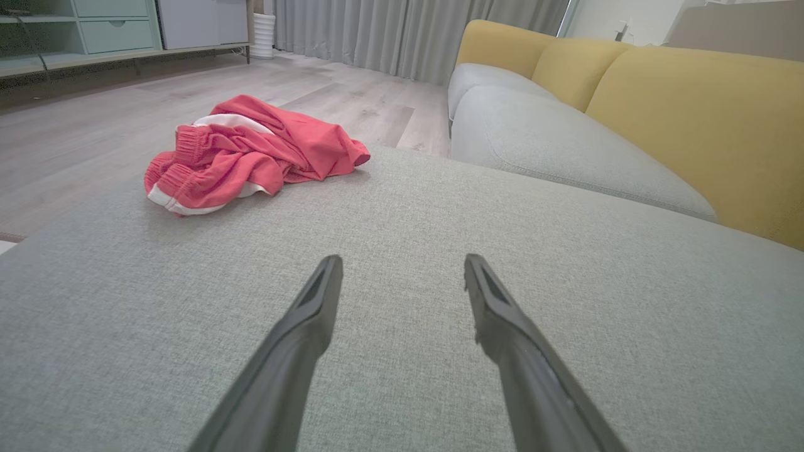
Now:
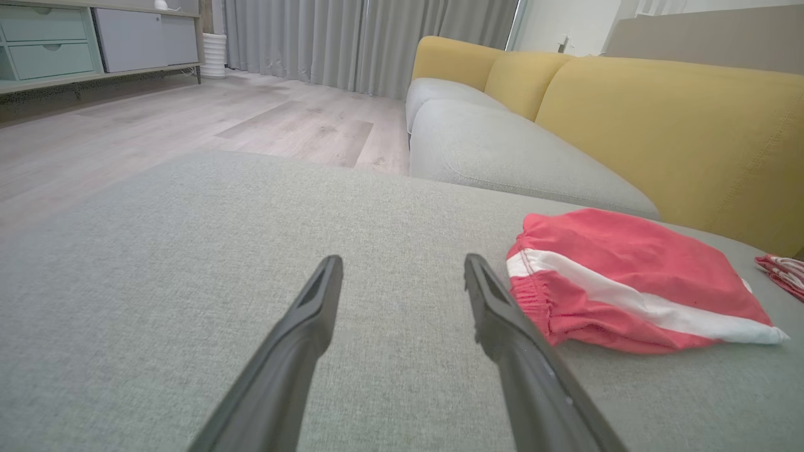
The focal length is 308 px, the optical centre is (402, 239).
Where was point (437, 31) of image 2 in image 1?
[485, 15]
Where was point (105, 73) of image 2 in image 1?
[163, 49]
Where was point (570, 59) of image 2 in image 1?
[628, 49]
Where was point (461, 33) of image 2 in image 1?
[510, 17]
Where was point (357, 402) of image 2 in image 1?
[421, 362]
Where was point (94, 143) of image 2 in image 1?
[153, 116]
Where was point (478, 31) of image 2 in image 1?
[529, 15]
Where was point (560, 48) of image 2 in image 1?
[618, 36]
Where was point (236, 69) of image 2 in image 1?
[282, 51]
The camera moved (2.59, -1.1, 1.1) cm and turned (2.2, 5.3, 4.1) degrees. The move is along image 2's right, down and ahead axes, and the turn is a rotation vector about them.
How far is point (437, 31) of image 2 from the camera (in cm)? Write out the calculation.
Same point in image 1: (485, 15)
Lens distortion: small
Without the rotation = (485, 15) rotated by (-2.2, -5.3, -4.1) degrees = (438, 32)
Disparity in x = 438 - 437 = 1 px, too small to triangulate
Depth ≈ 321.6 cm
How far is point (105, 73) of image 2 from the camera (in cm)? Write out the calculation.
Same point in image 1: (163, 49)
Lens distortion: too large to triangulate
Depth ≈ 160.7 cm
